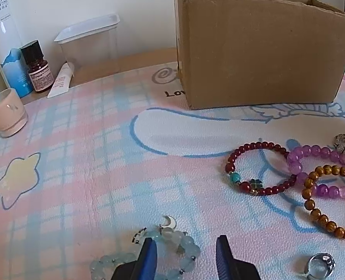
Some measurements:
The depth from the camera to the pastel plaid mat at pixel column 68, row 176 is 19 cm.
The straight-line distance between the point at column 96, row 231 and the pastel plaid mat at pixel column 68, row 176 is 6 cm.
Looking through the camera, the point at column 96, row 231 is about 15 cm away.
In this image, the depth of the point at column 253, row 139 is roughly 20 cm.
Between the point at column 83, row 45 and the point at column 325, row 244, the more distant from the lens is the point at column 83, row 45.
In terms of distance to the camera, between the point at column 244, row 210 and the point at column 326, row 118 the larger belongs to the point at column 326, row 118.
